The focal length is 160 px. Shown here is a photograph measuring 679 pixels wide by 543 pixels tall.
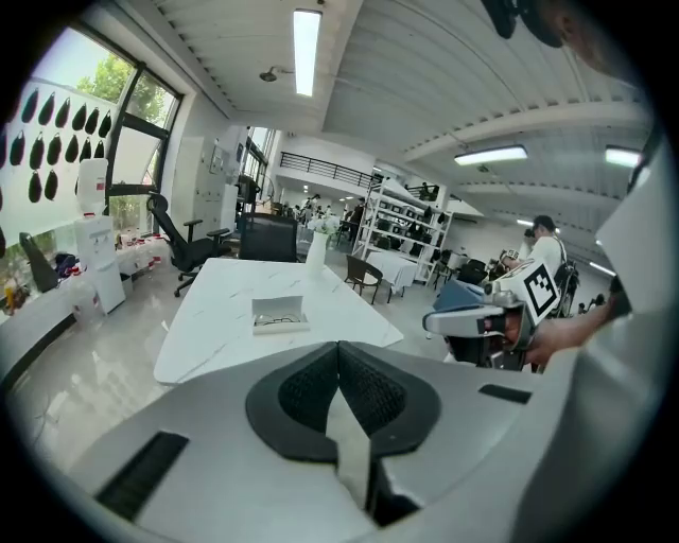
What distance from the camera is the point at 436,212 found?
11.099 ft

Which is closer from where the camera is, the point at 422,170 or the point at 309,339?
the point at 309,339

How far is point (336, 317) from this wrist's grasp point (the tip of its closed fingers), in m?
0.461

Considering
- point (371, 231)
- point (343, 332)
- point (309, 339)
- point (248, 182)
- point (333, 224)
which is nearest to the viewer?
point (309, 339)

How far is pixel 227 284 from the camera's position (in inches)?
22.14

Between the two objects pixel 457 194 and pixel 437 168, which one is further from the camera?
pixel 457 194

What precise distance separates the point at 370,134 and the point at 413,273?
2875mm

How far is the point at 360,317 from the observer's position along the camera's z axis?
0.585 meters

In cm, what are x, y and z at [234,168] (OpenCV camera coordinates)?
(-255.2, -247.1, 321.9)

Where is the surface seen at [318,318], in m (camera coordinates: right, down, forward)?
(-0.063, 0.177, 0.526)

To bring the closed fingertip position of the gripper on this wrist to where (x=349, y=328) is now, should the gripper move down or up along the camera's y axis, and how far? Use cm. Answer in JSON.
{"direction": "down", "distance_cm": 15.2}

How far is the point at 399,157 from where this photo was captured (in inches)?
124.66

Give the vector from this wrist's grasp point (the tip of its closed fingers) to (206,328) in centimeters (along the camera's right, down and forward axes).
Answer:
(-35.7, 11.1, 23.2)

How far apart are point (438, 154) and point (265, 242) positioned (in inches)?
144.39

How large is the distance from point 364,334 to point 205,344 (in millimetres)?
453

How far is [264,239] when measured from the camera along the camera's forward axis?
4.118 feet

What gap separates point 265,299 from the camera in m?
0.469

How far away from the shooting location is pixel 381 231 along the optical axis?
125.83 inches

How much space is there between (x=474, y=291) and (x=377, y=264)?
1518 mm

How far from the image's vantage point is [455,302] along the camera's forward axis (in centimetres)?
134.1

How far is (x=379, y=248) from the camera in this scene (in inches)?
132.24

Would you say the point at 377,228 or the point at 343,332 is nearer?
the point at 343,332

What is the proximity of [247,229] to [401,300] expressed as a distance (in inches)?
101.62

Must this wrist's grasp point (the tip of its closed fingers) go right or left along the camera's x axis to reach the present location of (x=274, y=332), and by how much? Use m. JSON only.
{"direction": "left", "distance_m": 0.183}

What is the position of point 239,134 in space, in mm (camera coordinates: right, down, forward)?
(-2364, -3209, 2825)

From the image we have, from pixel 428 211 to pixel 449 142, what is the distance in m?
1.567

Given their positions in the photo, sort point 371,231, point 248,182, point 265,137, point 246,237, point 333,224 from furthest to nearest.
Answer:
point 265,137
point 248,182
point 371,231
point 246,237
point 333,224
